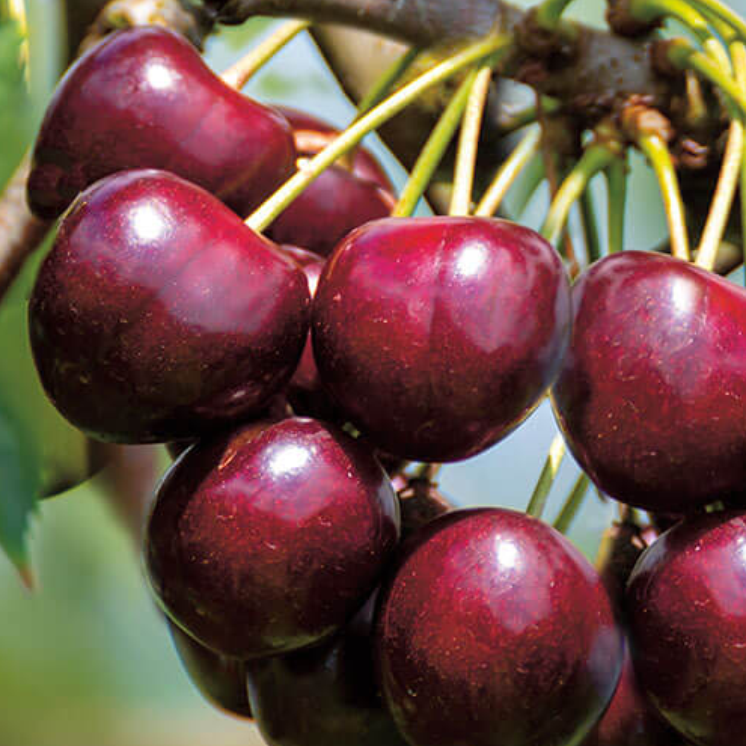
distance from camera to the spot at column 112, row 139: 0.25 m
distance from camera to the cluster of cherries: 0.24 m
distance from camera to the dark red cherry at column 162, row 314: 0.23 m
distance from camera to the spot at column 311, row 537: 0.23 m
